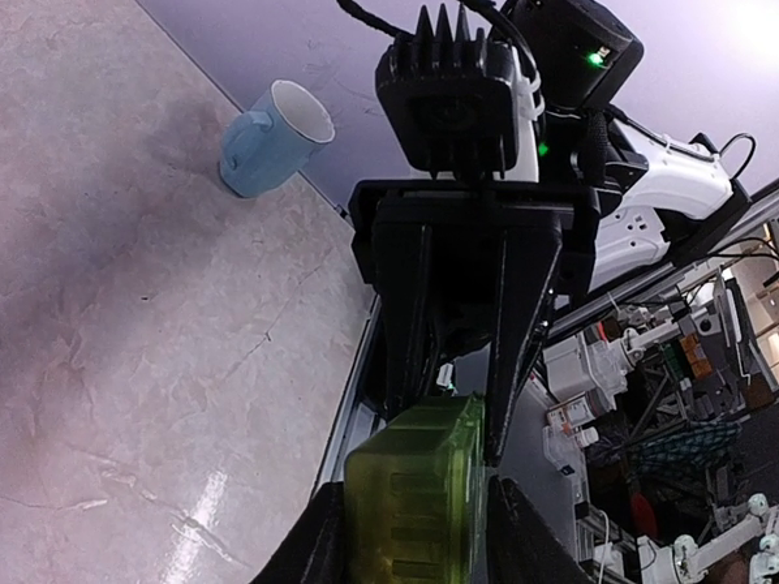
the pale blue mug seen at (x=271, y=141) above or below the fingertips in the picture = above
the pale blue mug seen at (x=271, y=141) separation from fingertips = 37.2 centimeters
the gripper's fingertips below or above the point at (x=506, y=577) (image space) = above
